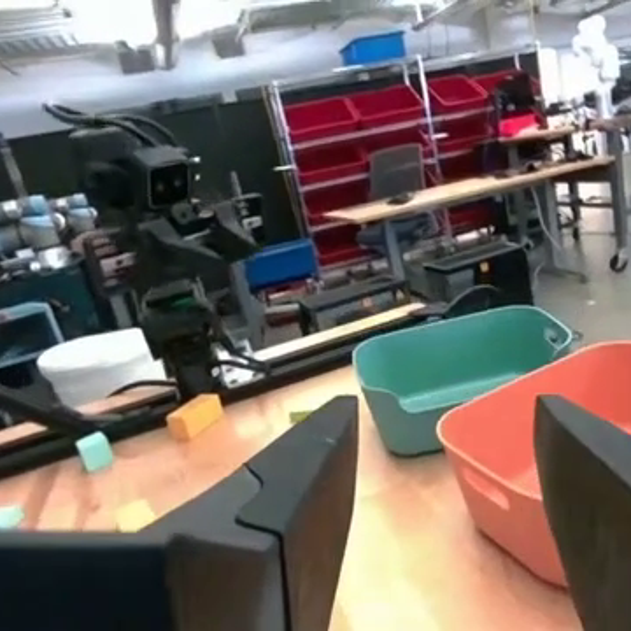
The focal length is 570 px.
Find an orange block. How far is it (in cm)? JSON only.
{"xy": [200, 412], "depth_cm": 67.8}
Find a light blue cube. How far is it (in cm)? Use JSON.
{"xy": [95, 449], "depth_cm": 63.3}
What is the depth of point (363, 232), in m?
3.81
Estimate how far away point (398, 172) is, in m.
4.01
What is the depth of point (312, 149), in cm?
424.9
